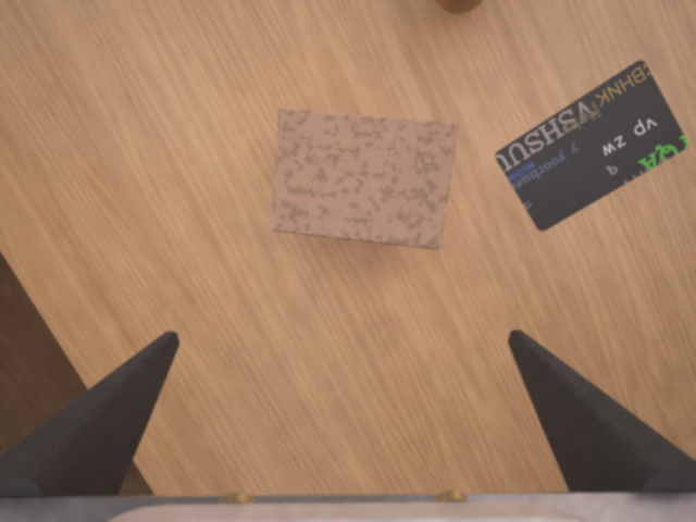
The box at (363, 177) vs the card at (592, 147), which is nearer the lens?
=> The box is closer.
How far away from the viewer does the surface at (549, 212) sit? Round it.
=> Approximately 0.21 m.
What's farther from the viewpoint: the surface at (256, 438) or the surface at (291, 73)?
=> The more distant is the surface at (256, 438).
Measure the straight-line distance from the box at (363, 177) to the card at (592, 147). Round it.
=> They're about 0.14 m apart.
Guess how far the surface at (680, 347) is from the lens. Round it.
=> I'd estimate 0.21 m.
Looking at this photo, what's the depth of the surface at (607, 243)? Round it.
=> Roughly 0.21 m from the viewpoint.
Depth estimate for the surface at (571, 49), please. Round it.
=> 0.19 m or so.
The surface at (549, 212) is how far from the surface at (291, 73)? Round it.
=> ~0.17 m
